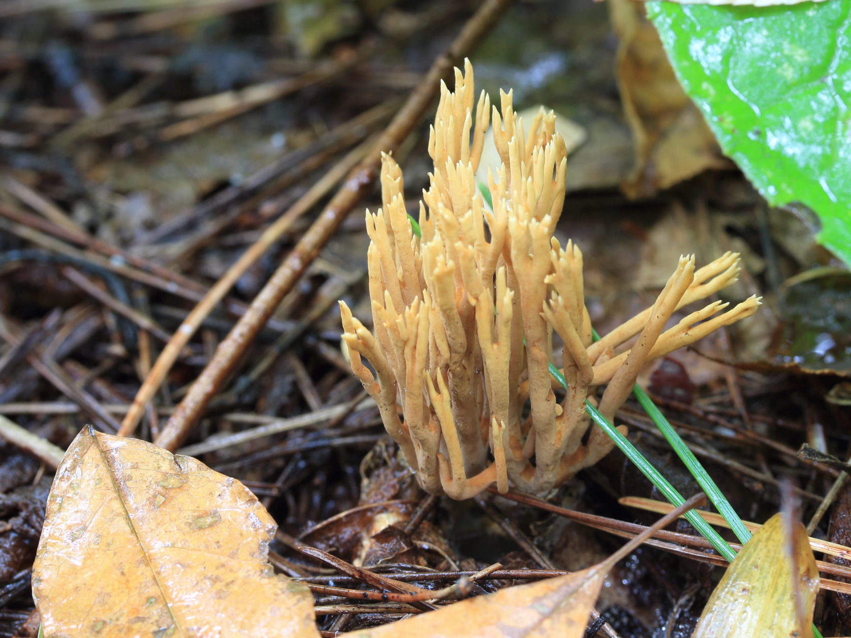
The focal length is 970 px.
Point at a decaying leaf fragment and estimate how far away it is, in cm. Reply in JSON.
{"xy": [657, 109], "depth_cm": 19.6}
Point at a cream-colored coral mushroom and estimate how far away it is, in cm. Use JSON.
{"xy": [499, 312], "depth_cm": 11.3}
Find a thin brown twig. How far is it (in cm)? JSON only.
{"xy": [678, 535], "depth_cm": 12.9}
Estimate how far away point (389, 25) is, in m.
0.240
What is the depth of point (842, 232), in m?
0.124
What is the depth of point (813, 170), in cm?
12.6
